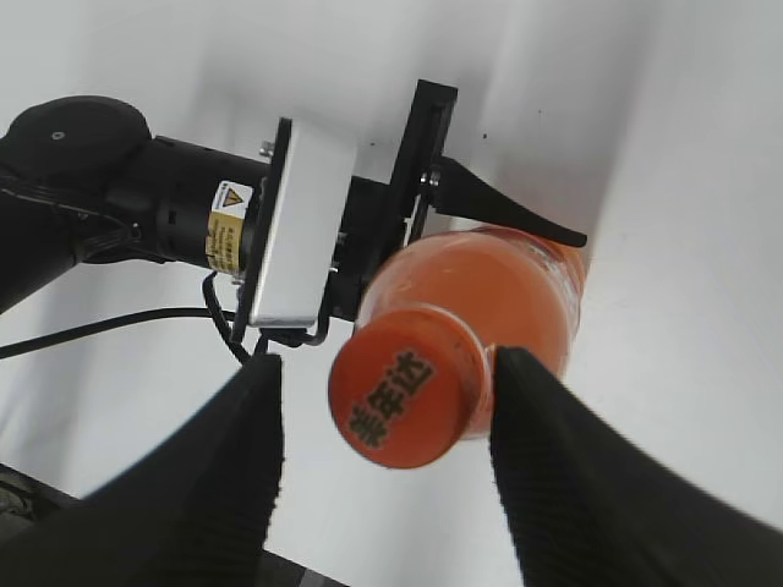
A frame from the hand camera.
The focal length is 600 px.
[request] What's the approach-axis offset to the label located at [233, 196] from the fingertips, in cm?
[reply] Estimated 20.5 centimeters.
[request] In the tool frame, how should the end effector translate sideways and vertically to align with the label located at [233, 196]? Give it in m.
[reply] The gripper should go 0.077 meters left and 0.020 meters down.
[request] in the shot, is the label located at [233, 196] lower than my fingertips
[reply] No.
